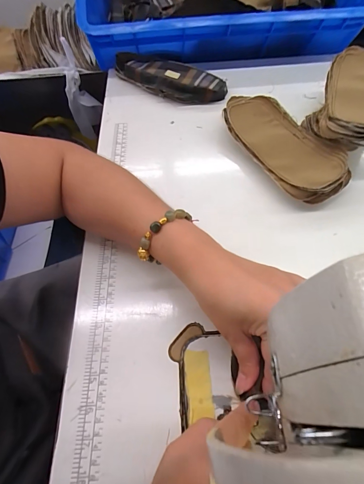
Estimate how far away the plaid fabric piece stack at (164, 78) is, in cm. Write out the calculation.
Endpoints: (115, 60), (225, 96)
Actual size ≈ 20.8 cm
Apparent size = sqrt((225 - 115)^2 + (96 - 60)^2) = 116 px
Focal length ≈ 280 px
Depth = focal length * actual size / apparent size = 280 * 20.8 / 116 = 50.2 cm
